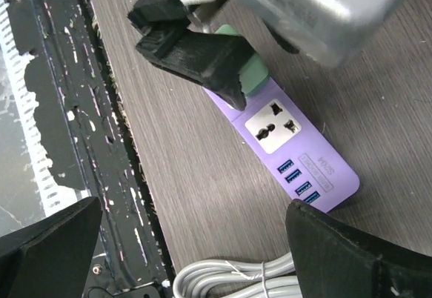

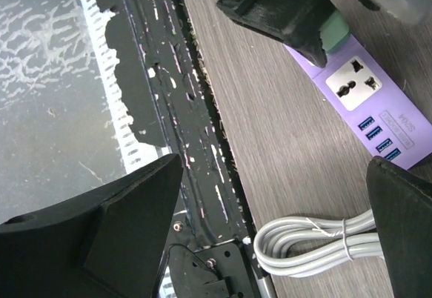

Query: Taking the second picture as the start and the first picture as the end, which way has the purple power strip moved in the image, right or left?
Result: left
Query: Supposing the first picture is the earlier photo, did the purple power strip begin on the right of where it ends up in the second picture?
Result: no
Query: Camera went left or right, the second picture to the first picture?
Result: right
